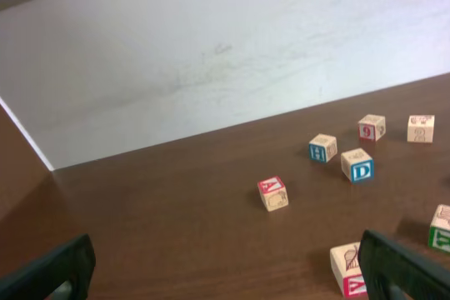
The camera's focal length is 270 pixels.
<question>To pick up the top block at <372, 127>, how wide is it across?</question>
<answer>4.1 centimeters</answer>
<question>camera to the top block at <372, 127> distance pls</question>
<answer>42.0 centimeters</answer>
